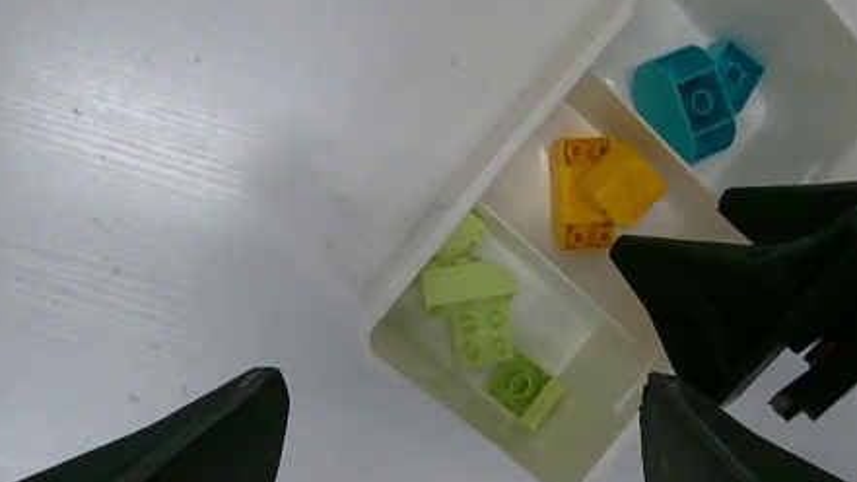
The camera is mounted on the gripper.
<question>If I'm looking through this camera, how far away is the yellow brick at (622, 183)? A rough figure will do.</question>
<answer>400 millimetres.</answer>
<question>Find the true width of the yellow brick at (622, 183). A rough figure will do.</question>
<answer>36 millimetres.</answer>
